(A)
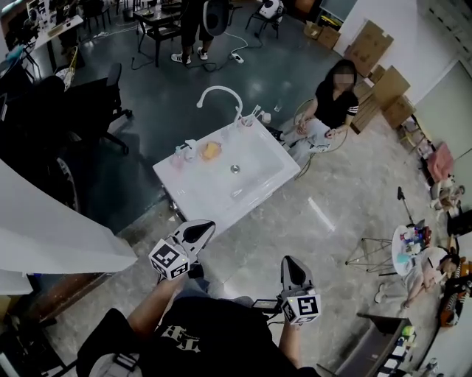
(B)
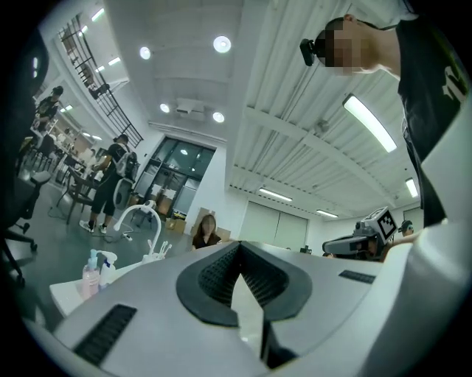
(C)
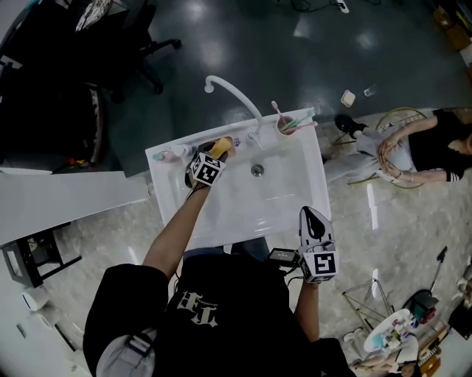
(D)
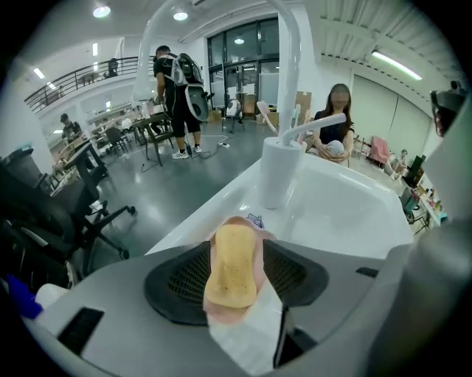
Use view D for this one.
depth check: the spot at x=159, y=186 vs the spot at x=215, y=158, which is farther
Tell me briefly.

The spot at x=215, y=158 is the farther one.

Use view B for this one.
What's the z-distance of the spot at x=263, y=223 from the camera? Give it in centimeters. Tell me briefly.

Around 501 centimeters.

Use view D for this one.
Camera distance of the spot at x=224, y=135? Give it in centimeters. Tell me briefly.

238 centimeters.

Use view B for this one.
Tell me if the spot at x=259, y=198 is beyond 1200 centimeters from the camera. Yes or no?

no

